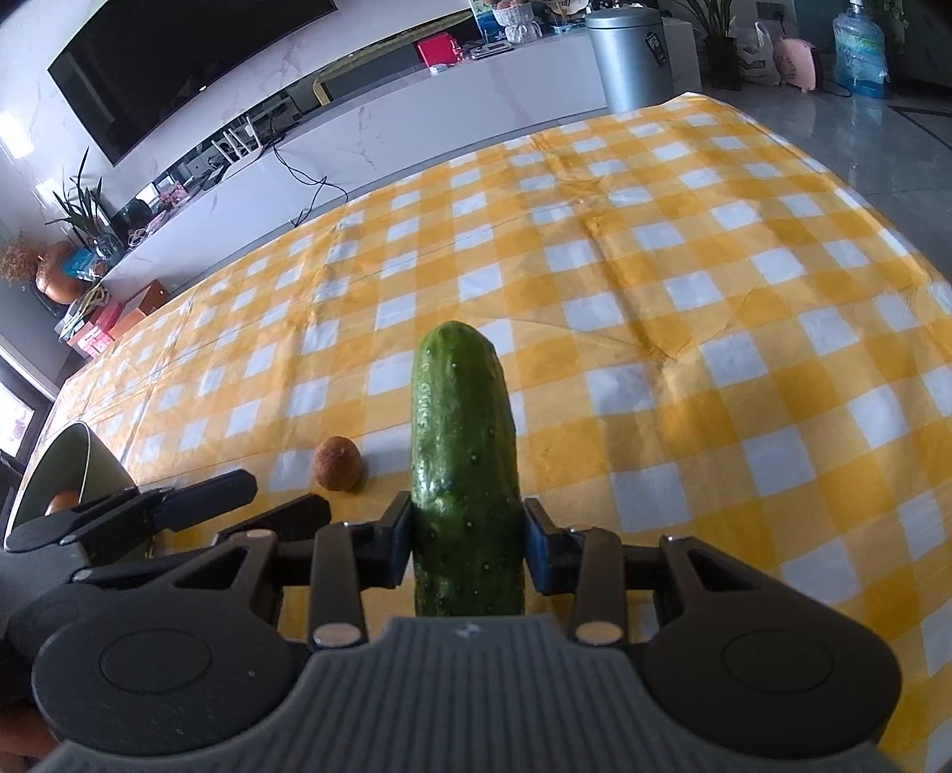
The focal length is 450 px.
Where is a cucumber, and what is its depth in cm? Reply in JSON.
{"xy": [464, 440], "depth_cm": 13.0}
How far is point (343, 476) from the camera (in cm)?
21.9
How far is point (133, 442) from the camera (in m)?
0.353
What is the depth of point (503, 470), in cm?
13.1
